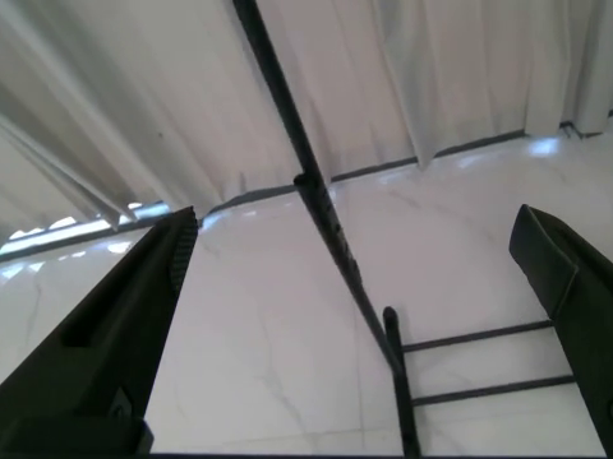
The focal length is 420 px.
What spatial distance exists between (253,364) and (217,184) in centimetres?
75.7

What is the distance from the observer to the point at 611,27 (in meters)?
1.083

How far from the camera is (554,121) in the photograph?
1313mm

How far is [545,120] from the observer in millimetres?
1321

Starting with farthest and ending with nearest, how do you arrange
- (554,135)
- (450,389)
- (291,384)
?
(554,135)
(291,384)
(450,389)

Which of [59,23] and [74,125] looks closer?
[59,23]

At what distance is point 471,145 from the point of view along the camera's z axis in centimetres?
146.7

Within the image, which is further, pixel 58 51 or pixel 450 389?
pixel 58 51

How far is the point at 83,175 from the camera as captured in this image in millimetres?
1610

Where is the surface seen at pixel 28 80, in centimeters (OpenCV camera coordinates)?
(-86.9, -46.6, 130.9)

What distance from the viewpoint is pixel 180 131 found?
4.826 ft

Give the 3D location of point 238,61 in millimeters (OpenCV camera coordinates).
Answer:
(-205, -504, 1246)

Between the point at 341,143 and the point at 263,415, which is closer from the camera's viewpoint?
the point at 263,415

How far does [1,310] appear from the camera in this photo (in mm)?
1763

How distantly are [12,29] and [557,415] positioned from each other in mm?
1688

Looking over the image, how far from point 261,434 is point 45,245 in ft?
4.651

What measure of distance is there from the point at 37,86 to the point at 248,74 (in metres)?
0.670

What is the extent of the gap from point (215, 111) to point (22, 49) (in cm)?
55.1

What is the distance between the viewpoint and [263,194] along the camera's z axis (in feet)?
5.490

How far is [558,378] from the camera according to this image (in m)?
0.932

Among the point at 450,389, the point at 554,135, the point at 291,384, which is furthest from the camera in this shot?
the point at 554,135

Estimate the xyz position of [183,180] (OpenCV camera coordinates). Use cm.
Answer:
(-47.3, -18.8, 160.2)

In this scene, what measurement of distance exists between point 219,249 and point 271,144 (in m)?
0.442
